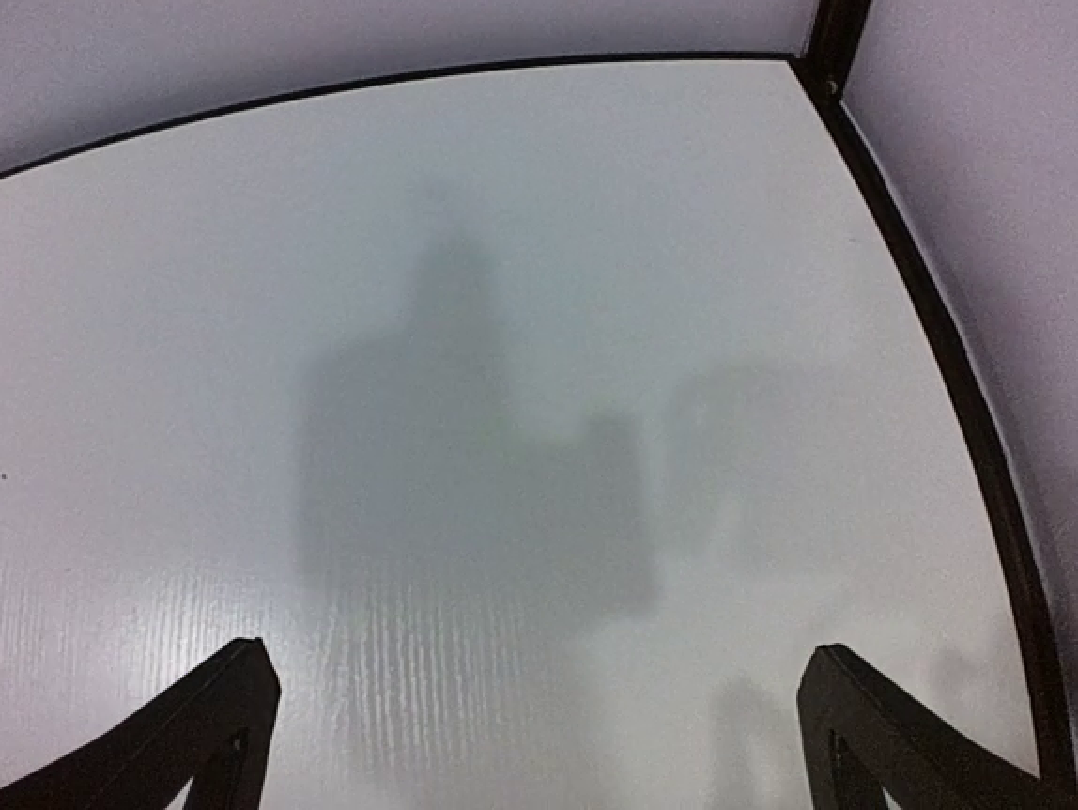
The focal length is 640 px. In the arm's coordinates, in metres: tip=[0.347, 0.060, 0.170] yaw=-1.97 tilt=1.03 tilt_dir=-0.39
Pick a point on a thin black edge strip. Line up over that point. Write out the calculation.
Thin black edge strip: pixel (1026, 589)
Spot straight below the gripper: (552, 715)
Offset right in the image ≈ 0.223 m
Offset up in the image ≈ 0.027 m
Image right, in the arm's axes = (cos(yaw), sin(yaw)) = (cos(-1.97), sin(-1.97)) = (-0.389, -0.921)
Image up, in the arm's axes = (-sin(yaw), cos(yaw)) = (0.921, -0.389)
Move = offset right · image right + offset up · image up = 0.223 · (-0.389, -0.921) + 0.027 · (0.921, -0.389) = (-0.062, -0.216) m
New position = tip + move = (0.347, 0.060) + (-0.062, -0.216) = (0.285, -0.156) m
Distance to move = √((-0.062)² + (-0.216)²) = 0.225 m
Lined up to begin with (within 0.02 m)? 0.225 ≥ 0.02, so no
